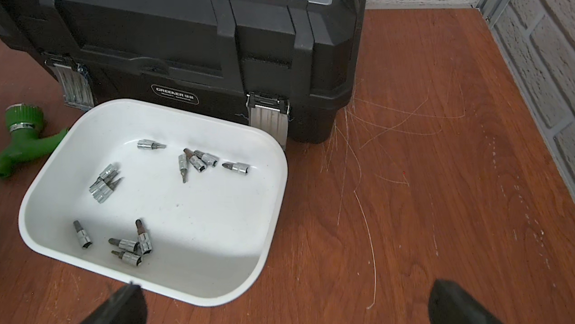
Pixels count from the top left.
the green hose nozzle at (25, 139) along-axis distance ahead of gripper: 10in.
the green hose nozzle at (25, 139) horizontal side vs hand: Left.
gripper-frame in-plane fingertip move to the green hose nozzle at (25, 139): 13in to the left and 4in down.
